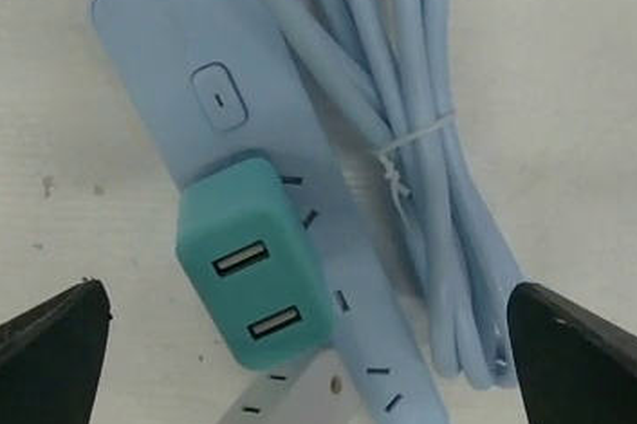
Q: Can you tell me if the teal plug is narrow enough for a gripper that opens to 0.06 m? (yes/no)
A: Yes
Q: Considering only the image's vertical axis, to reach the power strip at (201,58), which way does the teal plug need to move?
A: up
